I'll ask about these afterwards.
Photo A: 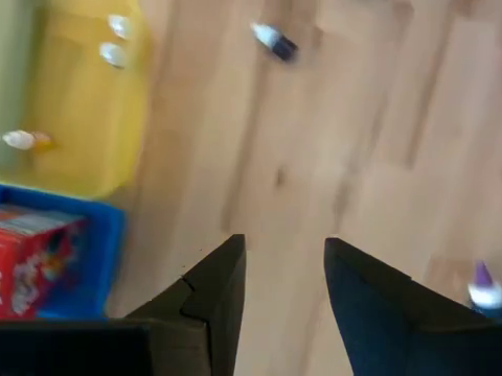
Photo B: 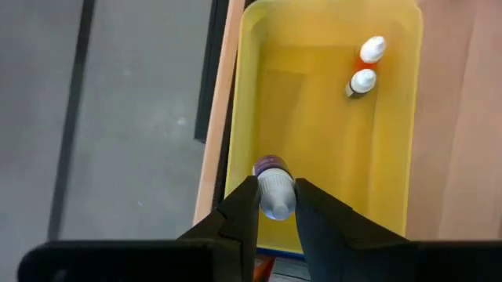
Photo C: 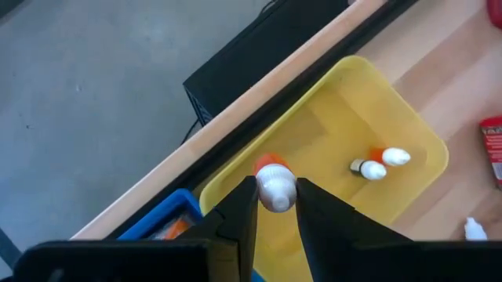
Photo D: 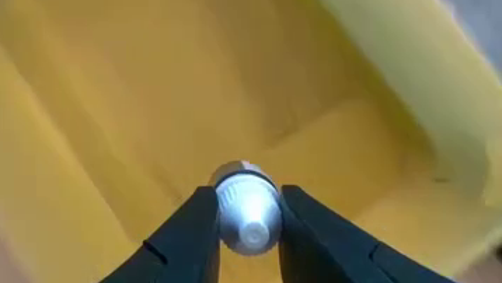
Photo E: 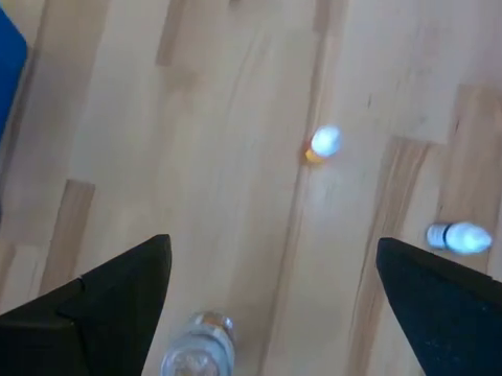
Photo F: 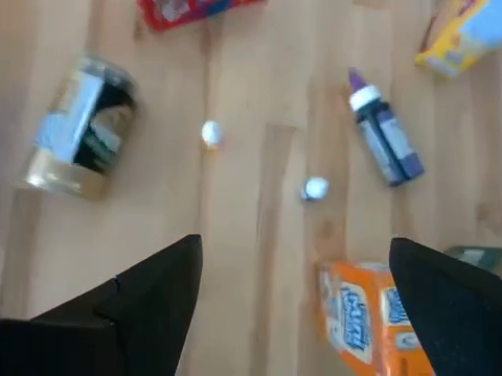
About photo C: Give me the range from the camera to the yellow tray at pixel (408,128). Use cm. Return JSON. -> {"value_cm": 22.3}
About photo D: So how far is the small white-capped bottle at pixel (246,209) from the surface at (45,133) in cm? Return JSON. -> {"value_cm": 12.0}
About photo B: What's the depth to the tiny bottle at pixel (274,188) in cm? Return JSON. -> {"value_cm": 10.3}
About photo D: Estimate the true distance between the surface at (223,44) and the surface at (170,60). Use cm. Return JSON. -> {"value_cm": 2.3}
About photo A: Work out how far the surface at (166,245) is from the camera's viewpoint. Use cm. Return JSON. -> {"value_cm": 36.3}
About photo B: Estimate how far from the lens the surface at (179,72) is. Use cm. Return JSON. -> {"value_cm": 117.0}
